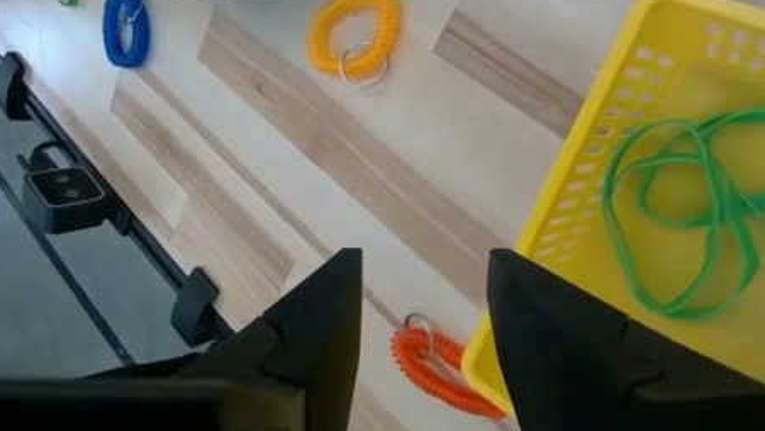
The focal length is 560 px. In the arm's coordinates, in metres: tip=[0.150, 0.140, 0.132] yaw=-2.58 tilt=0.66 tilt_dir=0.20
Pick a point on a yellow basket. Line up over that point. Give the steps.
Yellow basket: at (713, 38)
Spot straight below the gripper: (587, 192)
Offset right in the image ≈ 0.036 m
Offset up in the image ≈ 0.053 m
Image right, in the arm's axes = (cos(yaw), sin(yaw)) = (cos(-2.58), sin(-2.58)) = (-0.846, -0.533)
Image up, in the arm's axes = (-sin(yaw), cos(yaw)) = (0.533, -0.846)
Move = offset right × image right + offset up × image up = 0.036 × (-0.846, -0.533) + 0.053 × (0.533, -0.846) = (-0.002, -0.064) m
New position = tip + move = (0.150, 0.140) + (-0.002, -0.064) = (0.148, 0.076) m
Length of the move = √((-0.002)² + (-0.064)²) = 0.064 m
Lined up before moving (within 0.02 m)? 0.064 ≥ 0.02, so no
